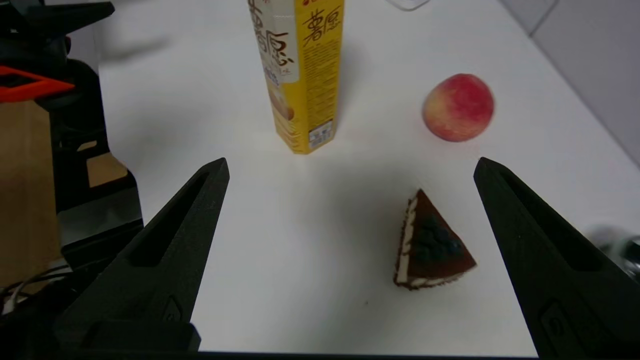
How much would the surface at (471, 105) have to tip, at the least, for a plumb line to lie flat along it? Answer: about 54°
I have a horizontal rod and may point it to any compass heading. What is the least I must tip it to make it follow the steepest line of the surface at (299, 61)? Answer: about 90°
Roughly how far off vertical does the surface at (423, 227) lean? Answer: about 76°
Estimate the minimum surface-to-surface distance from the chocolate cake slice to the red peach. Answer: about 0.091 m
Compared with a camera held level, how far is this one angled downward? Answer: about 65°
